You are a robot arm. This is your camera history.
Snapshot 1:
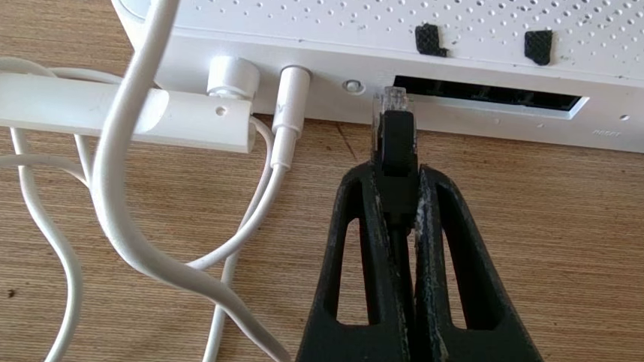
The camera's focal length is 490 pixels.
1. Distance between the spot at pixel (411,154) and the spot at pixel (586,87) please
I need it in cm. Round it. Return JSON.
{"estimate_cm": 6}
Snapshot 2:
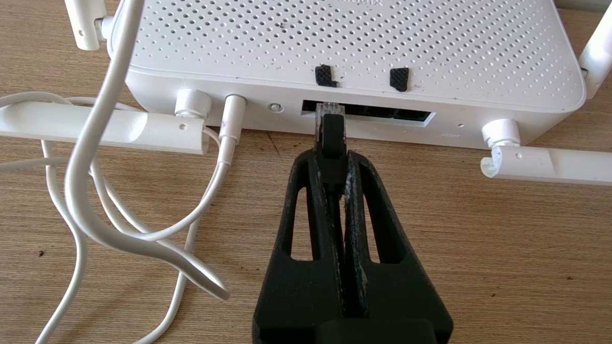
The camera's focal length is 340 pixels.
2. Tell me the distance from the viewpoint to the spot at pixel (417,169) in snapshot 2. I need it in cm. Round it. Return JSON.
{"estimate_cm": 16}
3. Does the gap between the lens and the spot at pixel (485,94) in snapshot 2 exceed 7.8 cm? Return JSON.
{"estimate": true}
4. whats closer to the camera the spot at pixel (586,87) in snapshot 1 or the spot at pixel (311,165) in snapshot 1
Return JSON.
{"estimate": "spot at pixel (586,87) in snapshot 1"}
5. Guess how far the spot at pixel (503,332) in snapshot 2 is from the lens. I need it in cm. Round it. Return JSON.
{"estimate_cm": 13}
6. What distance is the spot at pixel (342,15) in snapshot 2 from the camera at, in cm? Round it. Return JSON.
{"estimate_cm": 15}
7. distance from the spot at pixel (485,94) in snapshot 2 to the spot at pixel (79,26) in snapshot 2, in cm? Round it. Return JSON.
{"estimate_cm": 17}
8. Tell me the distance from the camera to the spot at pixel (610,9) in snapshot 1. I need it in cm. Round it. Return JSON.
{"estimate_cm": 14}
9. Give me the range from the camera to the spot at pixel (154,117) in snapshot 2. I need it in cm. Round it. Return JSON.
{"estimate_cm": 13}
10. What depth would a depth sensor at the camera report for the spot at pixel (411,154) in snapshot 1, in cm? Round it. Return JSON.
{"estimate_cm": 12}
